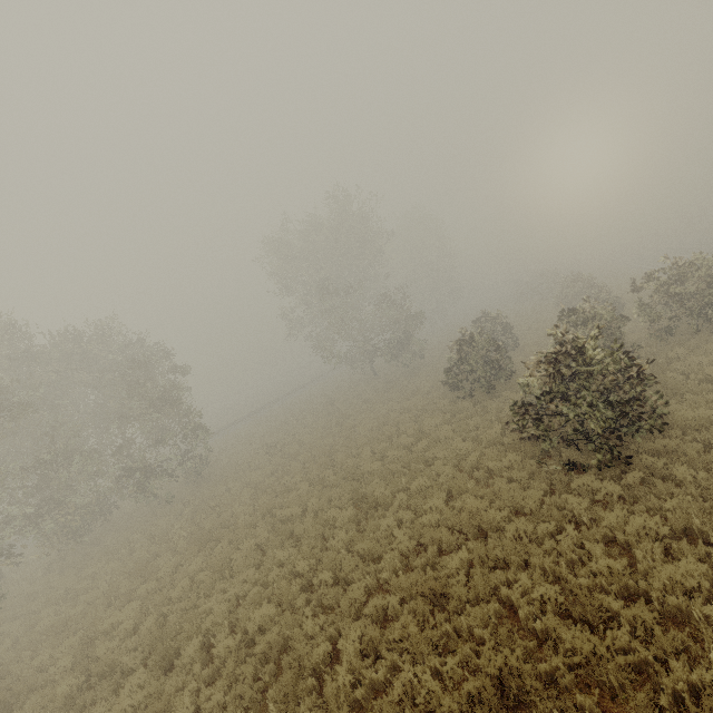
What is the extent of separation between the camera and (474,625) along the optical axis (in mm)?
6680

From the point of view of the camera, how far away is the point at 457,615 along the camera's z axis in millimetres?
7188

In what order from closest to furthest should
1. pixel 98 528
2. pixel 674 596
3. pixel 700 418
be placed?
pixel 674 596 → pixel 700 418 → pixel 98 528

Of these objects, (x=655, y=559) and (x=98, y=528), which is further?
(x=98, y=528)

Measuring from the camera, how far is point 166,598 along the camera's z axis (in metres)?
11.5

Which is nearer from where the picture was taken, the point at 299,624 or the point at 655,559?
the point at 655,559

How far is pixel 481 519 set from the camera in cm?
939

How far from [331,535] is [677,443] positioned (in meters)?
9.90

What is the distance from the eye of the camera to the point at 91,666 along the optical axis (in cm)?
972

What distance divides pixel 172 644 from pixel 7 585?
16.3 m

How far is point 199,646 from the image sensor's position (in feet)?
28.9

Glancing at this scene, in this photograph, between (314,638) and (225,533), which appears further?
(225,533)

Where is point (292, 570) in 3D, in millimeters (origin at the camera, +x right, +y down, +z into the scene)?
(-1888, 6321, 10508)

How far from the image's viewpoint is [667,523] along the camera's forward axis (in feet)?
24.1

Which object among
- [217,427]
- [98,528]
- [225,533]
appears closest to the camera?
[225,533]

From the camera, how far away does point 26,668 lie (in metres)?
10.7

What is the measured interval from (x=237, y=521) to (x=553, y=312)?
30789 mm

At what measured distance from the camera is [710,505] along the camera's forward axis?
7.18 meters

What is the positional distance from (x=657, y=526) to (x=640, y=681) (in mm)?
2742

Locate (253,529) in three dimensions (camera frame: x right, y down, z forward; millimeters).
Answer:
(-3889, 6537, 13453)

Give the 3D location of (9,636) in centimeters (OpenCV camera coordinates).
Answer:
(-1307, 1055, 1343)

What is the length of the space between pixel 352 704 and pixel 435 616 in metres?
2.16
